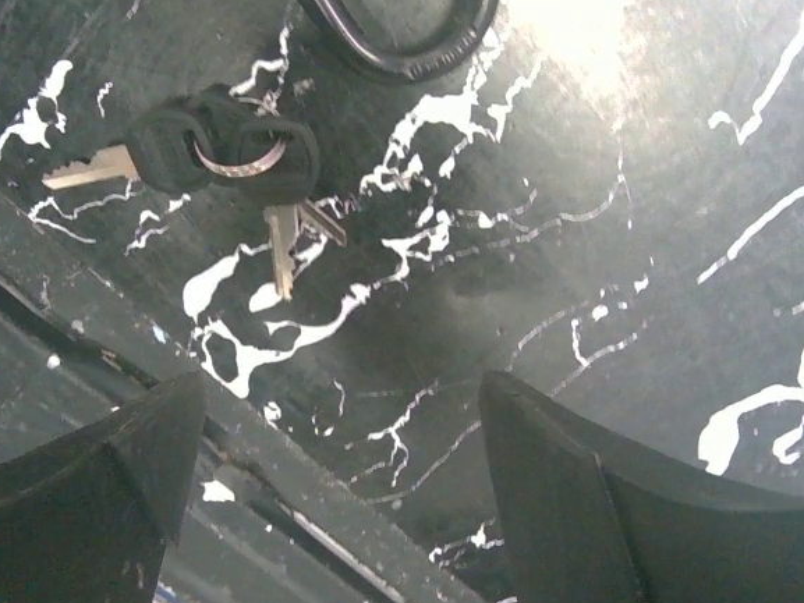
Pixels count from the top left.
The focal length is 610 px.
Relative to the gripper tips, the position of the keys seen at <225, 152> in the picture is higher.
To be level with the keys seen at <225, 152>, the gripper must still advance 5 centimetres.
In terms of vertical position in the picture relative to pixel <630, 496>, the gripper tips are further up.
